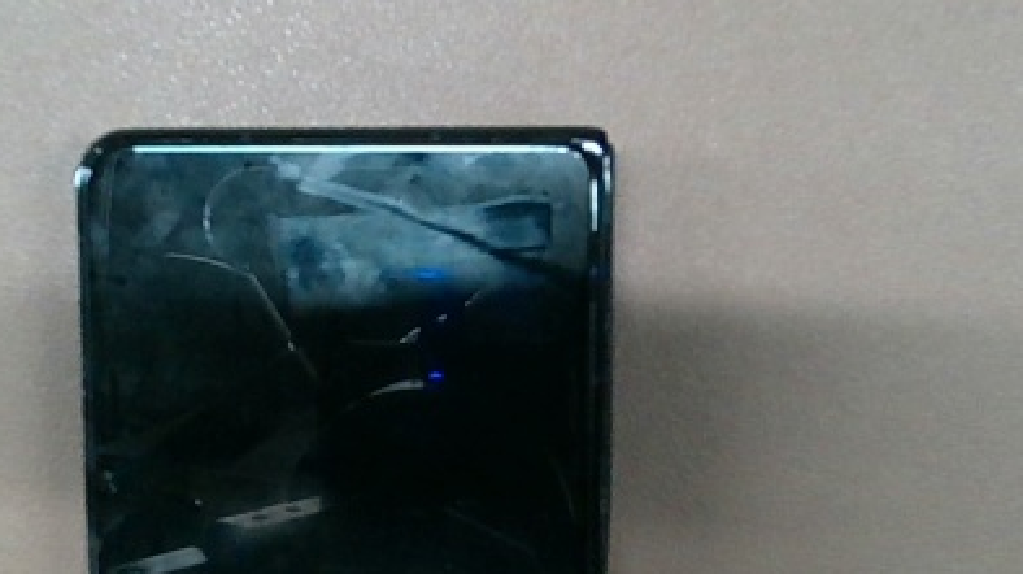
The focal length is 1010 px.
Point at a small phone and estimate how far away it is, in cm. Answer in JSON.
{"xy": [346, 328], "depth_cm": 13.1}
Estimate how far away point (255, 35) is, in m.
0.14
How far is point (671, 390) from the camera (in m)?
0.14
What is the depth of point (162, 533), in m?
0.14
